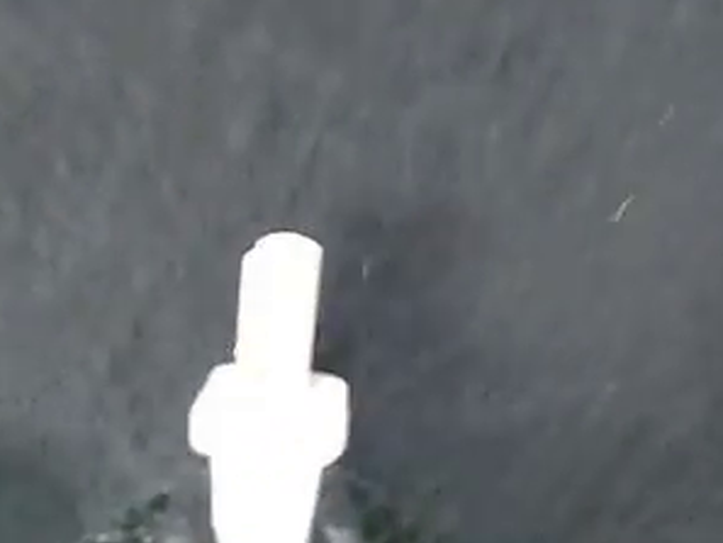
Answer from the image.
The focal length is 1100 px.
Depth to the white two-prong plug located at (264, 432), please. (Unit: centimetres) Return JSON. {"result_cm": 11.6}
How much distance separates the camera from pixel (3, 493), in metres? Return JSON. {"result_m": 0.136}
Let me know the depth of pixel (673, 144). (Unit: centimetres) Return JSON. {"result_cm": 13.5}
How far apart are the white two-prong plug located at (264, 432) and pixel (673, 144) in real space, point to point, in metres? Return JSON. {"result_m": 0.060}
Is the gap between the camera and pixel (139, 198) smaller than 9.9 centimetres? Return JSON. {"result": false}
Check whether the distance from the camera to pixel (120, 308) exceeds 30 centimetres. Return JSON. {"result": false}
